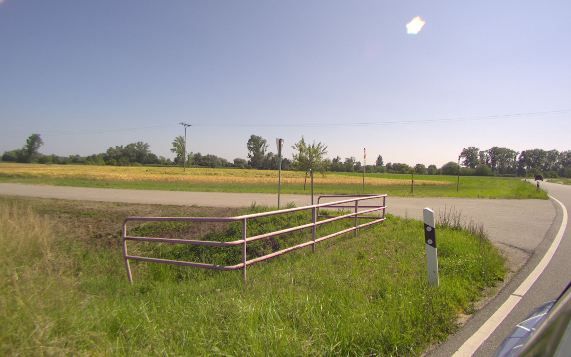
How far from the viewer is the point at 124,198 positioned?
53.1 ft

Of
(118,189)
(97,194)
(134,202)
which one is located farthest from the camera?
(118,189)

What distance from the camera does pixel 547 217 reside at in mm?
11026

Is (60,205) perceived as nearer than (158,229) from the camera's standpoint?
No

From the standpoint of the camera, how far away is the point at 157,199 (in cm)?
1588

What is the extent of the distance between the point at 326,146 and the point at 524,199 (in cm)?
1372

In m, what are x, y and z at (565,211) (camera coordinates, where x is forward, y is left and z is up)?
(13.08, -11.40, -1.26)

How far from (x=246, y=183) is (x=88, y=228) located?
22394 millimetres

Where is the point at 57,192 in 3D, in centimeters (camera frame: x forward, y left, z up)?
(1863, 1393, -82)

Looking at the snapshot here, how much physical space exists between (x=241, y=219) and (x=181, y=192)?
953cm

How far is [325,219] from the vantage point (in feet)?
35.3

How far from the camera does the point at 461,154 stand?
1363 inches

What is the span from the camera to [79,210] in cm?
1403

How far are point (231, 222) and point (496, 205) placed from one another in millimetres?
12596

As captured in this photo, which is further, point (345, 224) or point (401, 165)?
point (401, 165)

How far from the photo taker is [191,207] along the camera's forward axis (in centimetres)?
1354

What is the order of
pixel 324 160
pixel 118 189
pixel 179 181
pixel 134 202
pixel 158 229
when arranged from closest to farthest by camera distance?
1. pixel 158 229
2. pixel 134 202
3. pixel 118 189
4. pixel 324 160
5. pixel 179 181

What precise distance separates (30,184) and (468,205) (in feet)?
96.9

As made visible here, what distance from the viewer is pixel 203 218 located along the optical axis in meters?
12.3

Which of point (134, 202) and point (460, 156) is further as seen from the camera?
point (460, 156)

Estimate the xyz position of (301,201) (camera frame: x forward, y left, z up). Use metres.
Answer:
(15.57, -0.80, -1.11)

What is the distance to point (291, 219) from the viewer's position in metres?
11.3

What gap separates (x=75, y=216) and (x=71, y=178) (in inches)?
772
